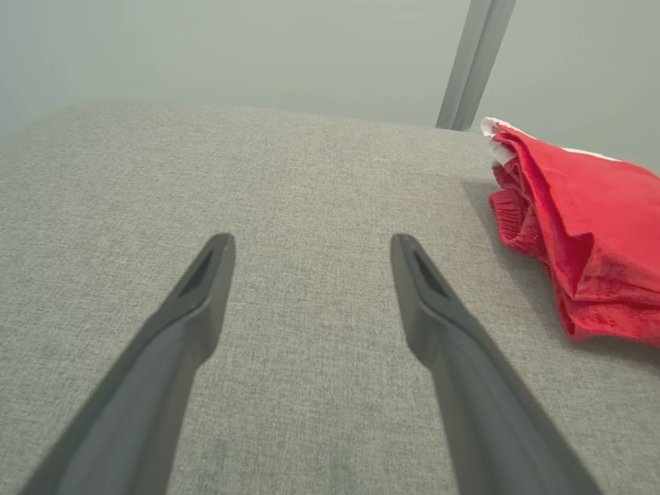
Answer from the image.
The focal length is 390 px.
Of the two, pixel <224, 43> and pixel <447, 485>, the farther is pixel <224, 43>.
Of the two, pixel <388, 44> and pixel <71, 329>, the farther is pixel <388, 44>.
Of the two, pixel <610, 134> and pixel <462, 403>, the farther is pixel <610, 134>.
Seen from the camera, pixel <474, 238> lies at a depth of 26.6cm.
